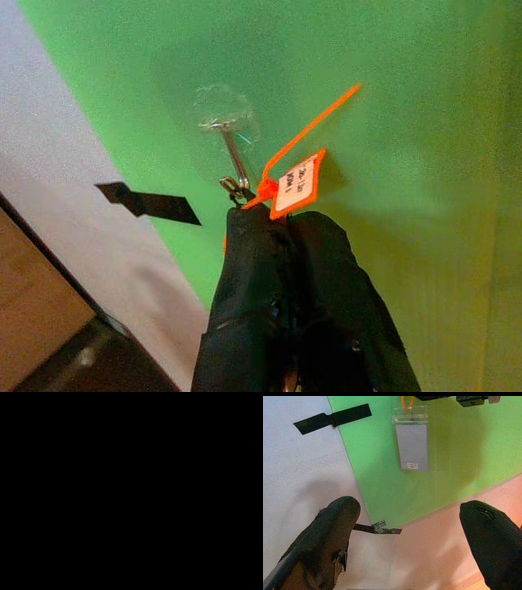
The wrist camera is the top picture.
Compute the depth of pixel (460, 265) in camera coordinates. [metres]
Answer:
0.09 metres, roughly.
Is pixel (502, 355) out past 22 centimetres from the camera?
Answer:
No
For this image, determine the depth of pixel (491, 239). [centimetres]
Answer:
8 centimetres or so.
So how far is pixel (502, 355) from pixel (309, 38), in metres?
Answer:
Straight line: 0.12 metres.
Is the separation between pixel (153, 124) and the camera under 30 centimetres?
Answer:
Yes
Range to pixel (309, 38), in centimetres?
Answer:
Roughly 8 centimetres from the viewpoint.
